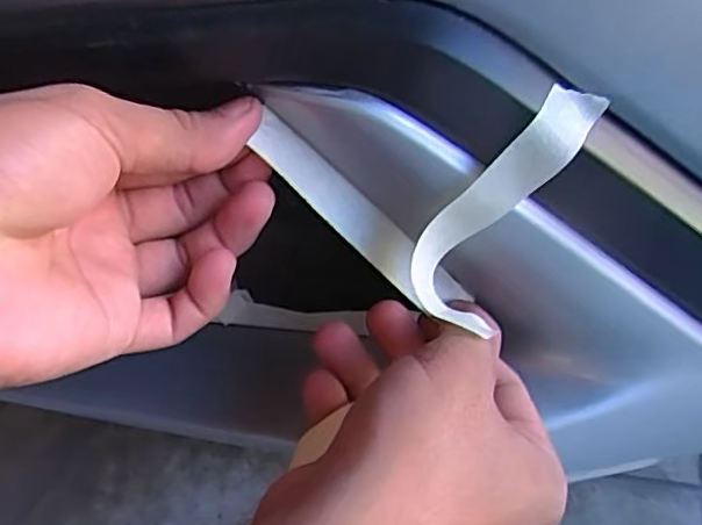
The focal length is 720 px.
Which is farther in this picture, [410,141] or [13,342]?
[410,141]

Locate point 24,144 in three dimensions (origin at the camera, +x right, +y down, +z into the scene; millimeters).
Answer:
(-78, -28, 171)

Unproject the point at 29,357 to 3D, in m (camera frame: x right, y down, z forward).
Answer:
(-0.081, 0.024, 0.181)

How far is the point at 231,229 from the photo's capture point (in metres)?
0.246

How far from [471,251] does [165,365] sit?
0.539 ft

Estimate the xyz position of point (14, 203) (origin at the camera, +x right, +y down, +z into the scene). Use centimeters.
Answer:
(-8.0, -1.4, 17.1)

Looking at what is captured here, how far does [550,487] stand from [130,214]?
0.540 feet

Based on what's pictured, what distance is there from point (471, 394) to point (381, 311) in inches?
2.54

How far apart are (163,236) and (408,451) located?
0.120m

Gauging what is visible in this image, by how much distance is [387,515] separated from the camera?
7.24 inches

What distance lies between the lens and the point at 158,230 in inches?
10.02

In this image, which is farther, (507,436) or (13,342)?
(507,436)

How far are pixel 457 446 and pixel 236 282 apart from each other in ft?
0.536

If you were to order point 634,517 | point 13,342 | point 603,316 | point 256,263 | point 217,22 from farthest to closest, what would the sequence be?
point 634,517
point 256,263
point 603,316
point 217,22
point 13,342

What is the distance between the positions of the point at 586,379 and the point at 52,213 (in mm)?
206

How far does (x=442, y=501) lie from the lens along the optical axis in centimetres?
19.2

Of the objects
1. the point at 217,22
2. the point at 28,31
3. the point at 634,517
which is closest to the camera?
the point at 217,22

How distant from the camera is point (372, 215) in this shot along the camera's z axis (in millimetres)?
258

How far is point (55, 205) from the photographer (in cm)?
18.0

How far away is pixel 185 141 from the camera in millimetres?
214

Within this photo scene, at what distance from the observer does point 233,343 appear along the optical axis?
1.118ft

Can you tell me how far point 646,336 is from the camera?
267 mm

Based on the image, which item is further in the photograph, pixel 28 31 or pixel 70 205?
pixel 28 31
